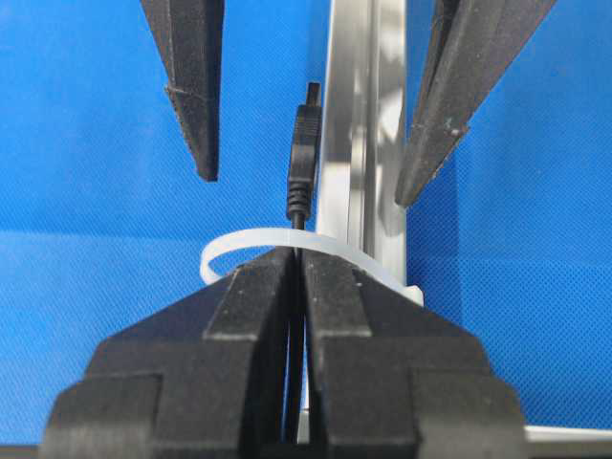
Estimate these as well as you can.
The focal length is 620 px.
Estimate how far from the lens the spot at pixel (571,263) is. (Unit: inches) approximately 8.9 in
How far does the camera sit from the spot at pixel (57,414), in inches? approximately 2.8 in
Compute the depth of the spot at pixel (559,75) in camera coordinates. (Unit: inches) approximately 10.3 in
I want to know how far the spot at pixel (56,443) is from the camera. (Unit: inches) approximately 2.6 in
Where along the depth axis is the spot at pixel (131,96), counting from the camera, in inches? approximately 10.4 in
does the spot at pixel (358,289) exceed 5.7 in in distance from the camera no
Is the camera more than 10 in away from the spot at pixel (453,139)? no
